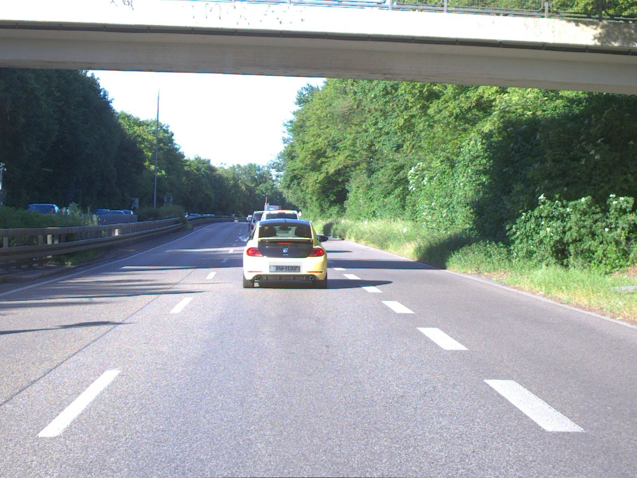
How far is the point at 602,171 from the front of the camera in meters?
37.3

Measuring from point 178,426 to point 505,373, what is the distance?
4701mm

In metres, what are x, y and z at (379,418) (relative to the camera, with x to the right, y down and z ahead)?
(0.48, 1.39, 10.64)

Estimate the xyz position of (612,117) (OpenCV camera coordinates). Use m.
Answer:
(8.12, -3.33, 37.81)

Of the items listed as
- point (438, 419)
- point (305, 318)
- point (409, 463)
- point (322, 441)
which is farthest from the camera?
point (305, 318)

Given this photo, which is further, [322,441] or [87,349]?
[87,349]

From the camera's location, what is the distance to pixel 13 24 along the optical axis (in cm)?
3105

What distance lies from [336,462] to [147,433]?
5.52 ft

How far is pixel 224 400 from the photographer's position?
1160 cm

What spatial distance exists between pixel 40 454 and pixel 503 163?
108 ft

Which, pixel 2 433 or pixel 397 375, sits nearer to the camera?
pixel 2 433

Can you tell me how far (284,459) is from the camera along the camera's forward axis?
8754 mm

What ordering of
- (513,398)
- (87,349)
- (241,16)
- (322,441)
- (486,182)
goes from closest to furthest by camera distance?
(322,441)
(513,398)
(87,349)
(241,16)
(486,182)

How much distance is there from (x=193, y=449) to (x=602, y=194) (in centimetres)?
2955

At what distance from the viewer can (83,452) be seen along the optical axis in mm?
8959

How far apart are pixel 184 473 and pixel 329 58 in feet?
82.2

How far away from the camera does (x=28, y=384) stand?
1239 cm

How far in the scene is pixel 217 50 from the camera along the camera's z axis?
32592mm

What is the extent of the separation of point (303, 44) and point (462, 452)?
2401 cm

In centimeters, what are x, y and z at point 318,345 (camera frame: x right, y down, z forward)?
(0, 128, 1661)

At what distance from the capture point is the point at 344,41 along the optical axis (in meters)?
31.8

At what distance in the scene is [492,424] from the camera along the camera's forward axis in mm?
10356

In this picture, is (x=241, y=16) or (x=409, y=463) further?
(x=241, y=16)
